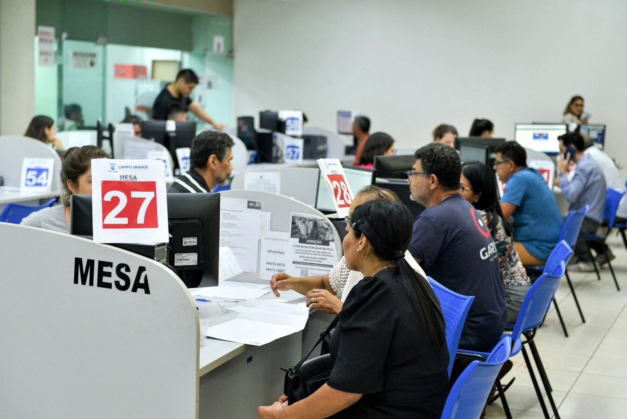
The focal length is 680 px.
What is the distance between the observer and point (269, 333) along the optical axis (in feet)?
7.00

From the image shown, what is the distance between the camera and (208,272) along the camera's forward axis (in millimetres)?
2313

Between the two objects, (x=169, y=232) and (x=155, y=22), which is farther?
(x=155, y=22)

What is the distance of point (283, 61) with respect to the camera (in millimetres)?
10887

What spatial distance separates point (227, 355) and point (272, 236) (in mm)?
878

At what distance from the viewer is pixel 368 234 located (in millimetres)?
1788

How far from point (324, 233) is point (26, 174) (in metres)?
3.31

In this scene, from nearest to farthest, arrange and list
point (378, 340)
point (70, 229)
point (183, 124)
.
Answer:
point (378, 340), point (70, 229), point (183, 124)

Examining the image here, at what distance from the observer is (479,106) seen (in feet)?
31.4

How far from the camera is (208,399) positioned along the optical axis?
2.02 metres

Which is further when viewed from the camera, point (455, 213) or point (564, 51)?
point (564, 51)

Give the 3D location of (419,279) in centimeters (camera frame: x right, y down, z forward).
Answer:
(28, 18, 176)

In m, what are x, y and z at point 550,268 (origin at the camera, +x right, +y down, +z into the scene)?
(1.05, 0.26, 3.02)

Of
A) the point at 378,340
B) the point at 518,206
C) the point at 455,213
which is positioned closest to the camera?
the point at 378,340

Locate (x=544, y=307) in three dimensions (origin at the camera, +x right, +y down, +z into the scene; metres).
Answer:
(0.98, 0.42, 2.87)

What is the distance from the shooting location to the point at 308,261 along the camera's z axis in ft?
8.86

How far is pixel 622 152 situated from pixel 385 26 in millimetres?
3791

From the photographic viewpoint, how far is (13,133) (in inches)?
277

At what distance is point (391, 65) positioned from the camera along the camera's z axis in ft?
33.2

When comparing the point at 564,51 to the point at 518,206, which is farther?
the point at 564,51

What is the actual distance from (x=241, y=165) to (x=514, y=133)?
4.56 meters

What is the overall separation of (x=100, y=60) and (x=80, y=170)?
6543 millimetres

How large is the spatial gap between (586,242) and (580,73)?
398 cm
